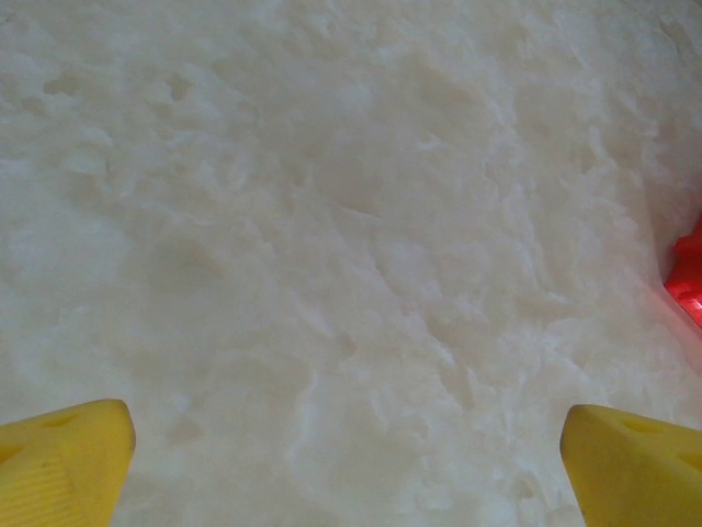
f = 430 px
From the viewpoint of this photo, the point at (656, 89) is 0.33 metres away.
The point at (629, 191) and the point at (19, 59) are 0.36 metres apart.
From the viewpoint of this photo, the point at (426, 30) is 0.27 metres away.
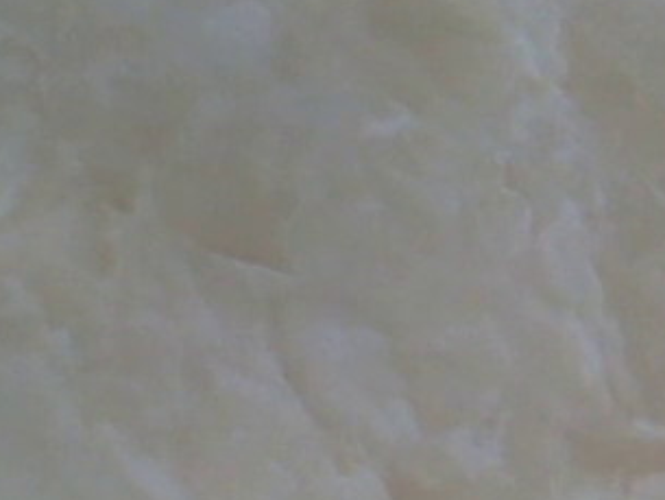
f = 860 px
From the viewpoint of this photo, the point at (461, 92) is 0.27 metres away.
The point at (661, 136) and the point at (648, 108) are 0.01 metres apart.
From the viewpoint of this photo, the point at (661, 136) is 0.30 metres away.
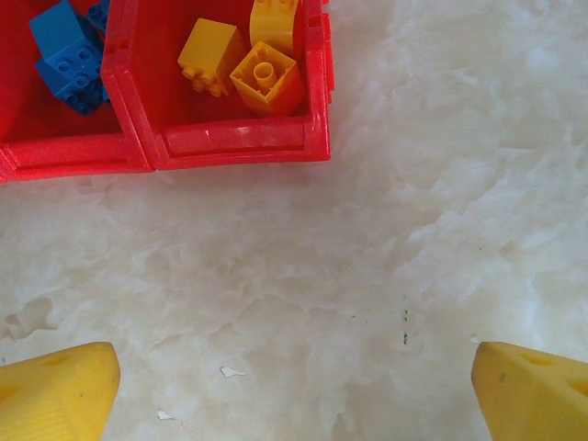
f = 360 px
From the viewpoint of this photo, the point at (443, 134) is 0.25 metres away.
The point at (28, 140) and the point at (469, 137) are 0.32 metres apart.
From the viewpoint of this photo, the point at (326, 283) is 0.24 metres away.
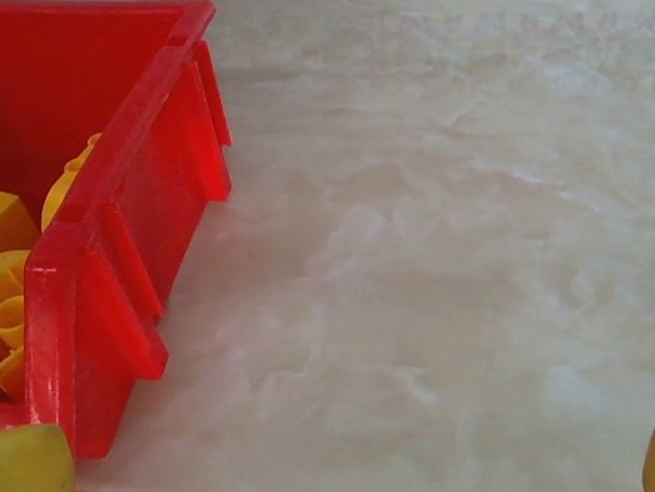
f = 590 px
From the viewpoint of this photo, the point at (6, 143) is 0.28 metres away.
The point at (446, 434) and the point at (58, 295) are 0.12 metres apart.
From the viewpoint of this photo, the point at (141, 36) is 0.24 metres away.
